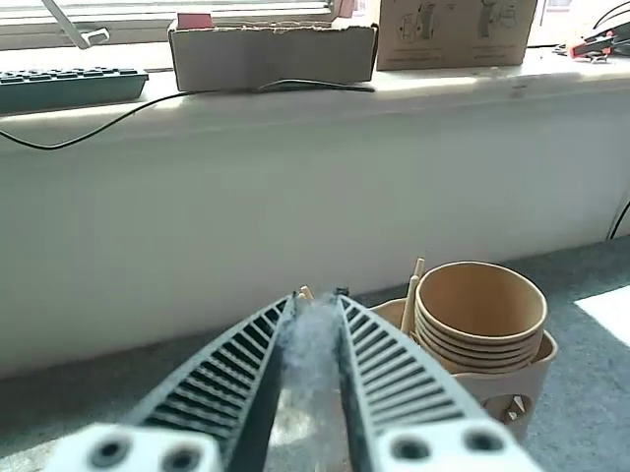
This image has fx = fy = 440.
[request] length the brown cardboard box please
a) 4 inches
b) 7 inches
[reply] b
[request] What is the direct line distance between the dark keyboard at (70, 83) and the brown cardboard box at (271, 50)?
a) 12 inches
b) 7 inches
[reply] b
